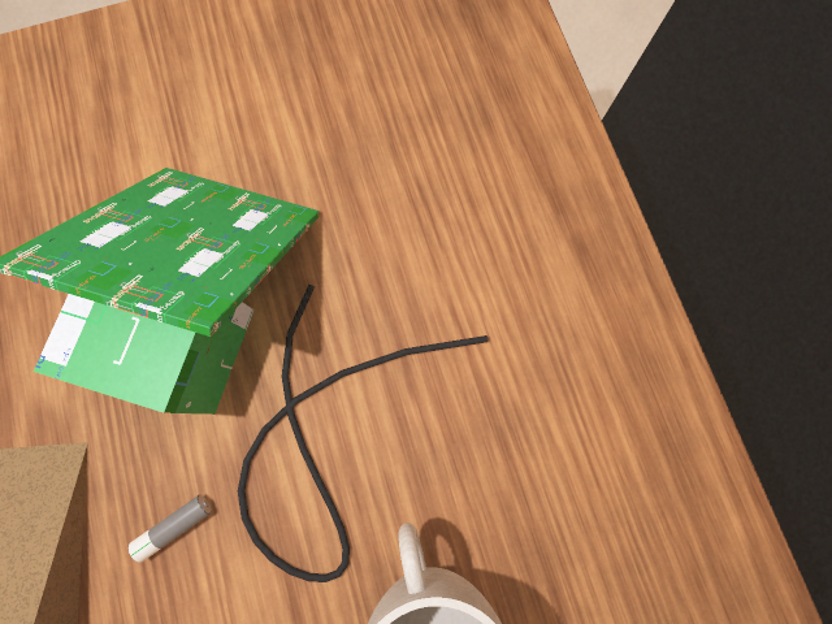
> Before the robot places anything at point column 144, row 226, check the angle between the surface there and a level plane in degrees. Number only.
42
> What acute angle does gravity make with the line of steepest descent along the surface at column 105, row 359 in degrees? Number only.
90
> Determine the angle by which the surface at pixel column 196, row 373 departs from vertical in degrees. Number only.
0
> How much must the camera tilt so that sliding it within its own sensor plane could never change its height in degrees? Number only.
12
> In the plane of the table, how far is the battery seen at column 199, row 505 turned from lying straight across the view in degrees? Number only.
35
